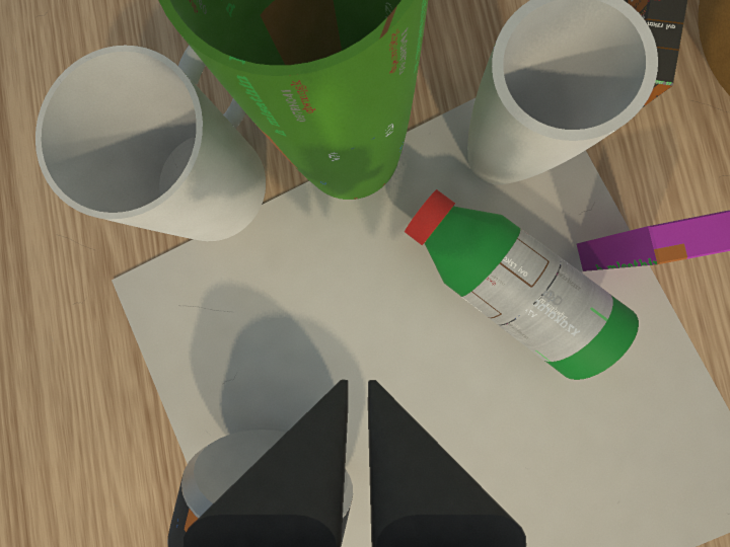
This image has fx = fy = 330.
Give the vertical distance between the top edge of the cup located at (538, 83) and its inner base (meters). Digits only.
0.083
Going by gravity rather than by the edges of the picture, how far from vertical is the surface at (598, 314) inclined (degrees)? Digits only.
75
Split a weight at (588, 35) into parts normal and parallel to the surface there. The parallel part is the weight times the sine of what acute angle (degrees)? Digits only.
88
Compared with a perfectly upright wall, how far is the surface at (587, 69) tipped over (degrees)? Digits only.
4
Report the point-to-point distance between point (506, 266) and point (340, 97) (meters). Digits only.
0.111
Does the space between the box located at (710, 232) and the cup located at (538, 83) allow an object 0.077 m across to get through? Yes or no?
no
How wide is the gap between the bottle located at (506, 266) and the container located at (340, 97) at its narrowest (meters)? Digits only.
0.028
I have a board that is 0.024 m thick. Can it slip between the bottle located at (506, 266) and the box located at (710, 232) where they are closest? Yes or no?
no
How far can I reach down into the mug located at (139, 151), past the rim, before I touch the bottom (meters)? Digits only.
0.076
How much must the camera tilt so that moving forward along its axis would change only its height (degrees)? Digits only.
5
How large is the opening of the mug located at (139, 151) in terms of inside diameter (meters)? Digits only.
0.074
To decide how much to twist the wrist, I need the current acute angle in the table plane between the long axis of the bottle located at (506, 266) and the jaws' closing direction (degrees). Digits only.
38
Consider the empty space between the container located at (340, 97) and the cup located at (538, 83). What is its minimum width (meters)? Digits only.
0.028
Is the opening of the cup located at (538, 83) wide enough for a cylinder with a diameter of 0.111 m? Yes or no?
no
